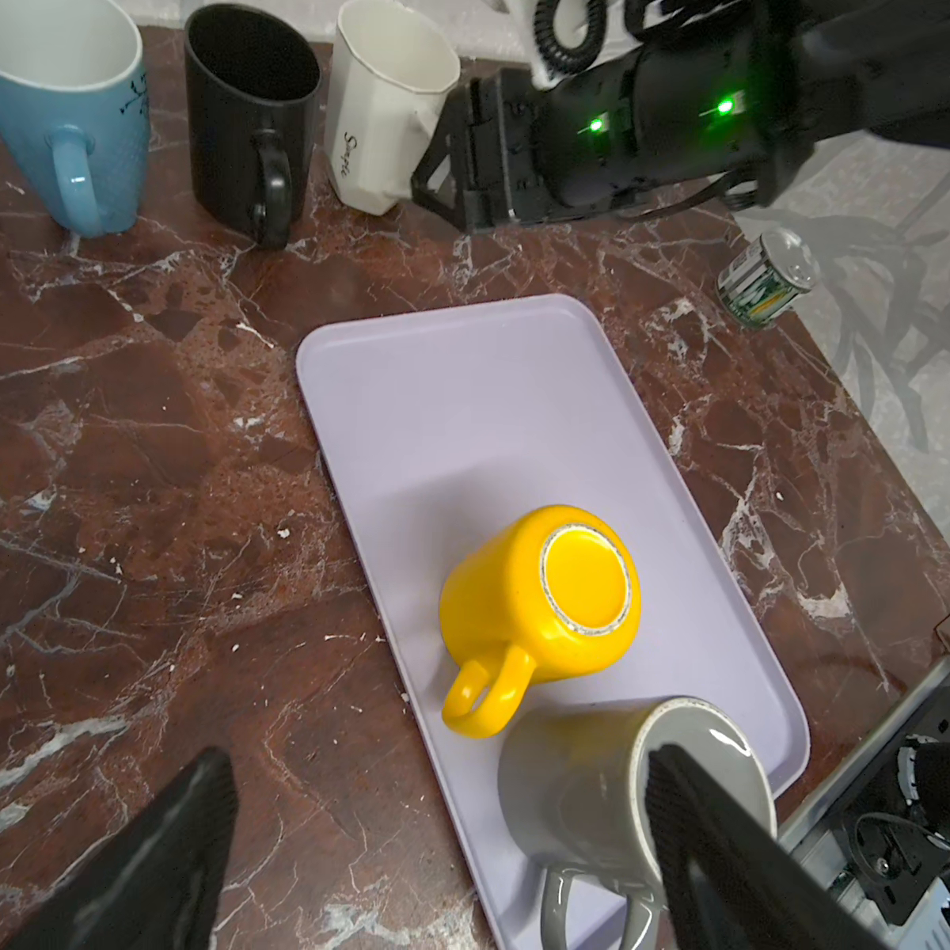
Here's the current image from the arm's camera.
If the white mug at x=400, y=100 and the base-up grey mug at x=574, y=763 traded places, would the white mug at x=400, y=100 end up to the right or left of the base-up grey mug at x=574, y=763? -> right
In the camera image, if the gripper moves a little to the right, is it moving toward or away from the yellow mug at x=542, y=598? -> toward
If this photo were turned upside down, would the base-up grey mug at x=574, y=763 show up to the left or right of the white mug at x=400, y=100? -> left
